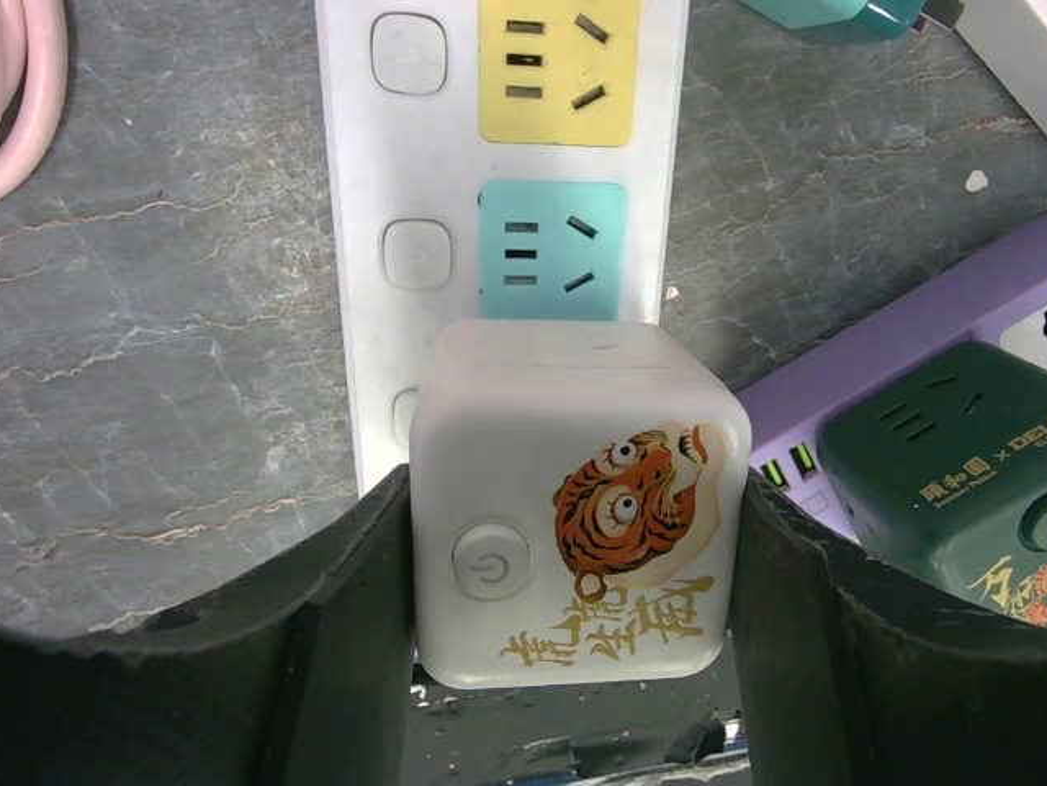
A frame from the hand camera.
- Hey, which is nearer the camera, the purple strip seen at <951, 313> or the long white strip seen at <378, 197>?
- The long white strip.
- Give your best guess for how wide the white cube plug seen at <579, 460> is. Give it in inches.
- 2.1 inches
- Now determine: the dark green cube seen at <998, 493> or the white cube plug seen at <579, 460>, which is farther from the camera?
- The dark green cube lies farther out.
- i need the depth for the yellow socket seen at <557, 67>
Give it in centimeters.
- I'd say 15.2 centimeters.
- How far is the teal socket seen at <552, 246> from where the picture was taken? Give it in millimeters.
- It's roughly 168 millimeters from the lens.
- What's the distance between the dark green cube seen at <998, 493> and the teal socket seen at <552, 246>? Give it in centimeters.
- Just about 11.3 centimeters.
